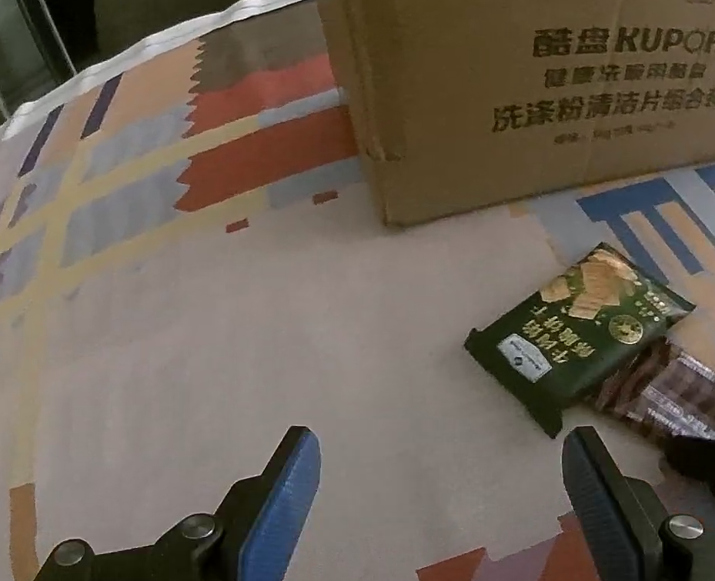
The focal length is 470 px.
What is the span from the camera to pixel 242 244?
246 mm

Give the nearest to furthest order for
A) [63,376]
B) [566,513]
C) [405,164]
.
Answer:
[566,513], [405,164], [63,376]

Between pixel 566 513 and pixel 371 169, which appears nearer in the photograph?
pixel 566 513

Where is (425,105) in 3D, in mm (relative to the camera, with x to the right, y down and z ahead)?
(24, -71, 170)

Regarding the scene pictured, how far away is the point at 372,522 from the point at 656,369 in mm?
122

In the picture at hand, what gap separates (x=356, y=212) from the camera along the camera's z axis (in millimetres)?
242

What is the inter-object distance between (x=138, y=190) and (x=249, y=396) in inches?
7.56

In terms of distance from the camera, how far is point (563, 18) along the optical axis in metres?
0.14

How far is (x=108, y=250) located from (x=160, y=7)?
1.726 feet

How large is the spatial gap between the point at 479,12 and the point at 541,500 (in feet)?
0.57

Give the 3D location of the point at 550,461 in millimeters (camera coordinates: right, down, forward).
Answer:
(68, 62, 152)

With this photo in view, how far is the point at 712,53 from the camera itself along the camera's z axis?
0.15 metres

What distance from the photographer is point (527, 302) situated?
0.18 m

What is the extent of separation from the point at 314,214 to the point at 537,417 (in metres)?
0.15

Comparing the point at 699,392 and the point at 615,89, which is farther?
the point at 615,89

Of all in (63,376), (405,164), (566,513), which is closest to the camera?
(566,513)

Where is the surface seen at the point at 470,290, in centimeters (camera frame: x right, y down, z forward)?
(4.9, 0.0, 20.1)

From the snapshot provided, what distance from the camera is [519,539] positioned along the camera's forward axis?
0.14m

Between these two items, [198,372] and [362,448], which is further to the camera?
[198,372]

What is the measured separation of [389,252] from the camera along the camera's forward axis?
0.22m

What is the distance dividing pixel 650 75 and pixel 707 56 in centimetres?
3.6

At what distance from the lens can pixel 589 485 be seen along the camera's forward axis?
8.5 cm

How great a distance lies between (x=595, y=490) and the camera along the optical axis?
0.08 metres
